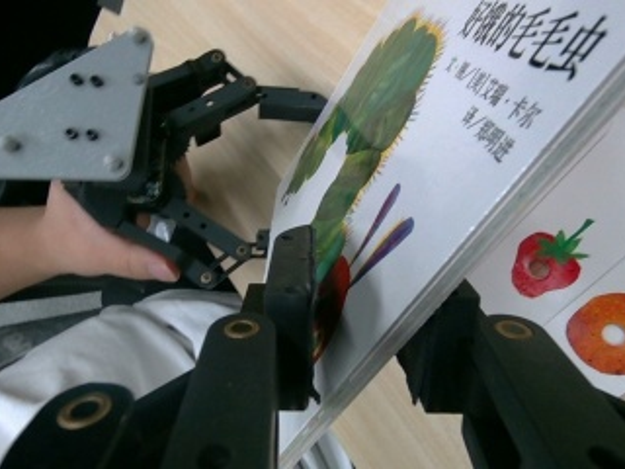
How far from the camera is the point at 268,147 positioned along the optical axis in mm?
274

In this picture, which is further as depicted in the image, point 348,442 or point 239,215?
point 239,215

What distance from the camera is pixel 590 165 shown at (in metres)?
0.172

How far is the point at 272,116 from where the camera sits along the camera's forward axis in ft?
0.788

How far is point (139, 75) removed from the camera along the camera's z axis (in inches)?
6.39

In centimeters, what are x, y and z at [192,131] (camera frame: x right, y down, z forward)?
(-6.2, -5.3, 22.0)

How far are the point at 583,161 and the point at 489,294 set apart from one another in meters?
0.068

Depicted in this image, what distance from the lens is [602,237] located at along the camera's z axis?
0.169 m

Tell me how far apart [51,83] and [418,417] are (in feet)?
0.709

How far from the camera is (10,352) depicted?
0.340 meters

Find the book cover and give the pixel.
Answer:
(448,127)

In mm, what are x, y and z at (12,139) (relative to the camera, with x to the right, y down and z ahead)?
(-107, -34, 151)

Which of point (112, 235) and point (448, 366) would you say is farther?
point (112, 235)

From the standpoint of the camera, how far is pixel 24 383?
0.284m

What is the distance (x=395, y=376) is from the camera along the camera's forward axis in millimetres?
218

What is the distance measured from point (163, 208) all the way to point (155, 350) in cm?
15.1

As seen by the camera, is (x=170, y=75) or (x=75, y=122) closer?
(x=75, y=122)

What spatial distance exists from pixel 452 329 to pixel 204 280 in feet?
0.514
